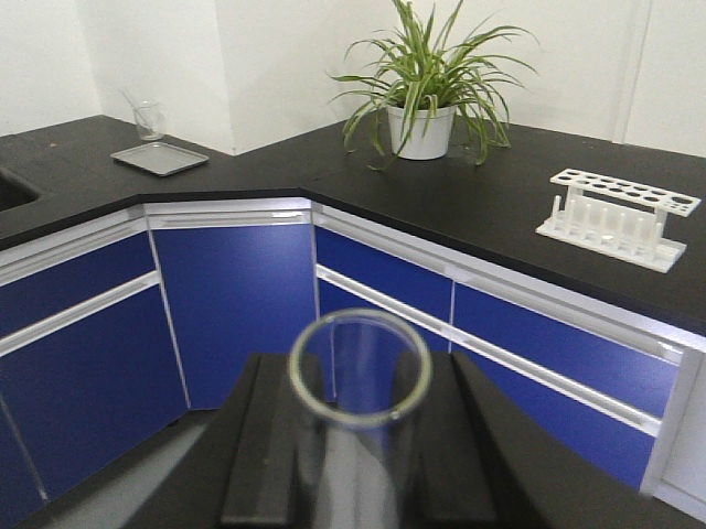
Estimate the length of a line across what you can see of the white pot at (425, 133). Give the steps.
Real size ≈ 14.5 cm
Endpoints: (391, 133), (450, 133)
Apparent size = 450 - 391 = 59 px
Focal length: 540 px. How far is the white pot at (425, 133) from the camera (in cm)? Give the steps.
Distance from the camera = focal length × real size / apparent size = 540 × 14.5 / 59 = 132.7 cm
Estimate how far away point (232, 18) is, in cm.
127.5
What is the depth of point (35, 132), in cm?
162.4
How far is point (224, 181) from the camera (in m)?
1.252
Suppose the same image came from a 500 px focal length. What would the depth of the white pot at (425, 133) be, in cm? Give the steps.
Distance from the camera = focal length × real size / apparent size = 500 × 14.5 / 59 = 122.9 cm
